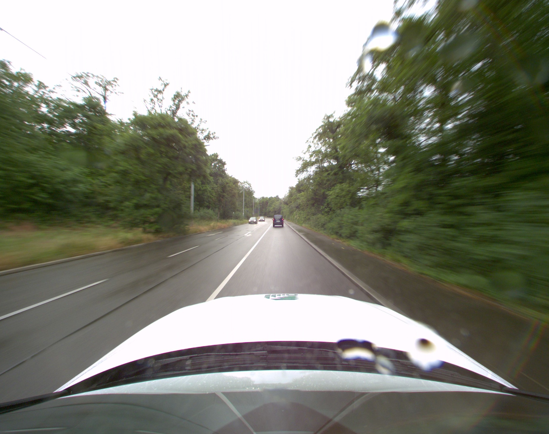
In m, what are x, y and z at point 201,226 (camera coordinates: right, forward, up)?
(-8.60, 23.09, -1.18)

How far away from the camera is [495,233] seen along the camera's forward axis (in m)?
3.99

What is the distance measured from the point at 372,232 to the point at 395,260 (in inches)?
112

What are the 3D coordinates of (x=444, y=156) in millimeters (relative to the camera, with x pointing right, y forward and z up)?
(4971, 6137, 1745)

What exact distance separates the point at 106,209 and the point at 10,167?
633 cm

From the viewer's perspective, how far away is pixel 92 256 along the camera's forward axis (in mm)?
8079

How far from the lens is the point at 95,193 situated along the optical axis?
16634mm

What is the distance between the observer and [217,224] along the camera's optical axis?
96.8 ft

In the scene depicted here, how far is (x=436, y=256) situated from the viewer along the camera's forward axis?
4999 mm

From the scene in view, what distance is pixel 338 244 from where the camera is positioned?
10621 millimetres

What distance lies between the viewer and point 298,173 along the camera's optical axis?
25975mm

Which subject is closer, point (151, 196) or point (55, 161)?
point (151, 196)

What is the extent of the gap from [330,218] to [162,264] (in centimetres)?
1316

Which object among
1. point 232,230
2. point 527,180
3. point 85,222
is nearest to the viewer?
point 527,180

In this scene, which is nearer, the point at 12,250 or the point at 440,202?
the point at 440,202

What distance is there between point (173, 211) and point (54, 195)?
26.0 ft

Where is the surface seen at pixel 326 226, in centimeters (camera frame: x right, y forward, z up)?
(379, 1617, -86)

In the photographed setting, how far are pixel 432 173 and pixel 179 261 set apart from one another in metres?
8.40

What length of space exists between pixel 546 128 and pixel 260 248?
9167mm

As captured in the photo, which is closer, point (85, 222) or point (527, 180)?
point (527, 180)

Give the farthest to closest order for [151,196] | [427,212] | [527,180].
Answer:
[151,196] > [427,212] > [527,180]

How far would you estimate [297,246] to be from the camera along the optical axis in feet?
36.0

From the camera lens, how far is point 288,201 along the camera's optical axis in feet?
222
